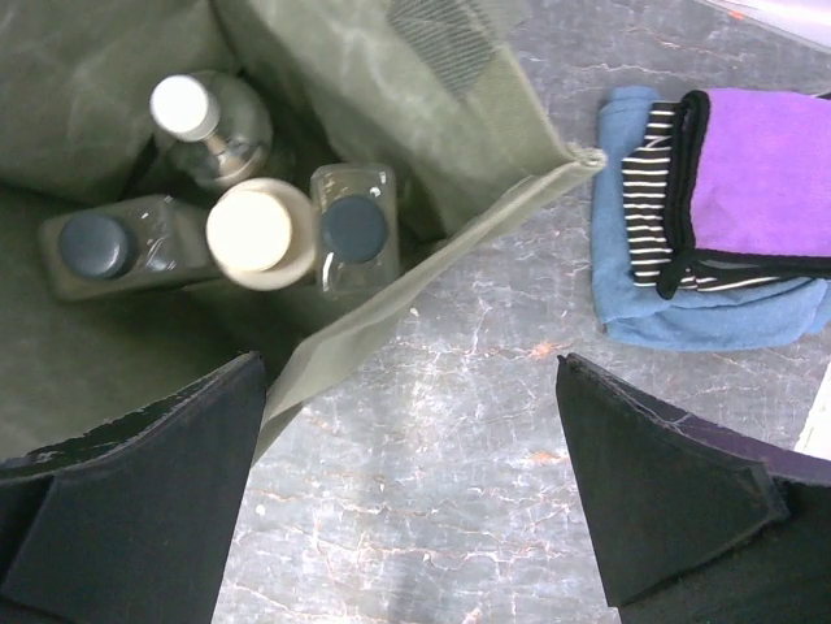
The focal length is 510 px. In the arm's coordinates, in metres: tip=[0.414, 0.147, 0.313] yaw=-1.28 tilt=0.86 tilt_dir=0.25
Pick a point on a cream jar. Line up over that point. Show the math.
Cream jar: pixel (257, 232)
Going straight down, the gripper lands at: (392, 323)
Error right in the image ~ -0.078 m
Error up in the image ~ 0.059 m
Image right, in the arm's axes = (cos(yaw), sin(yaw)) = (cos(-1.28), sin(-1.28)) = (0.287, -0.958)
Image up, in the arm's axes = (-sin(yaw), cos(yaw)) = (0.958, 0.287)
Move = error right * image right + error up * image up = -0.078 * (0.287, -0.958) + 0.059 * (0.958, 0.287) = (0.034, 0.092) m
Goal = tip + move = (0.414, 0.147) + (0.034, 0.092) = (0.448, 0.239) m
Length of the move = sqrt(0.034**2 + 0.092**2) = 0.098 m
Already lined up (within 0.02 m)? 0.098 >= 0.02, so no
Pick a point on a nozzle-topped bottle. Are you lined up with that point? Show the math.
Nozzle-topped bottle: pixel (195, 117)
Going straight down, the gripper lands at: (392, 323)
Error right in the image ~ -0.109 m
Error up in the image ~ 0.118 m
Image right, in the arm's axes = (cos(yaw), sin(yaw)) = (cos(-1.28), sin(-1.28)) = (0.287, -0.958)
Image up, in the arm's axes = (-sin(yaw), cos(yaw)) = (0.958, 0.287)
Move = error right * image right + error up * image up = -0.109 * (0.287, -0.958) + 0.118 * (0.958, 0.287) = (0.082, 0.138) m
Goal = tip + move = (0.414, 0.147) + (0.082, 0.138) = (0.496, 0.285) m
Length of the move = sqrt(0.082**2 + 0.138**2) = 0.161 m
Lined up (within 0.02 m)? 0.161 >= 0.02, so no
